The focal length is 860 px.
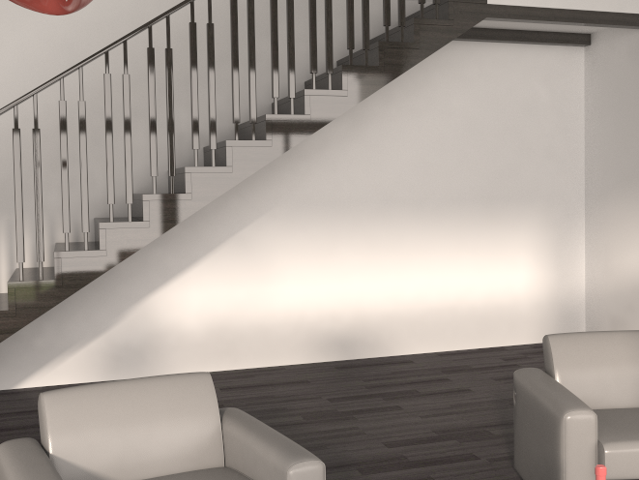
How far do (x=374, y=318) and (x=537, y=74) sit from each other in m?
2.63

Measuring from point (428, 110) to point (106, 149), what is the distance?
2.88 metres

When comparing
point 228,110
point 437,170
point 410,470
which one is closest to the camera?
point 410,470

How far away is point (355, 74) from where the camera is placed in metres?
6.02

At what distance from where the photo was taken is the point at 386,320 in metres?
7.25

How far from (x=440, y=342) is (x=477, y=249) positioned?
873 mm

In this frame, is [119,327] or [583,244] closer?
[119,327]

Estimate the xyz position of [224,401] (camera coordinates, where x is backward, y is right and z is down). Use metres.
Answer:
(-5.90, -0.64, 1.09)

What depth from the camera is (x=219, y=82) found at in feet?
22.2

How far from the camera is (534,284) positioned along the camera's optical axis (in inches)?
300

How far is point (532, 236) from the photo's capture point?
760cm

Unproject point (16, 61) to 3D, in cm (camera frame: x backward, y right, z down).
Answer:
(-634, -218, -129)

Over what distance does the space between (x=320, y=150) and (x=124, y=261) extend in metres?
1.78

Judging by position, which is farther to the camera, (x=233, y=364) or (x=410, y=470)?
(x=233, y=364)

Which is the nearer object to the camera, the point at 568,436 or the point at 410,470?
the point at 568,436

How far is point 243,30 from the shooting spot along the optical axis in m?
6.78

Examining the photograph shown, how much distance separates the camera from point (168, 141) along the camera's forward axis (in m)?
5.70

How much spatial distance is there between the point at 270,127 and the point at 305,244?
1.42m

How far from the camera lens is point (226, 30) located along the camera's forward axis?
675cm

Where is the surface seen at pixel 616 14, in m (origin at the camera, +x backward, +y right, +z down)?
(-6.59, 2.34, -1.78)

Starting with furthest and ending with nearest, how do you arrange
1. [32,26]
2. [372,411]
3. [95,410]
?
[32,26] → [372,411] → [95,410]

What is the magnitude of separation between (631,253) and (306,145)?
2.88 m

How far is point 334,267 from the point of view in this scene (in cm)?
710
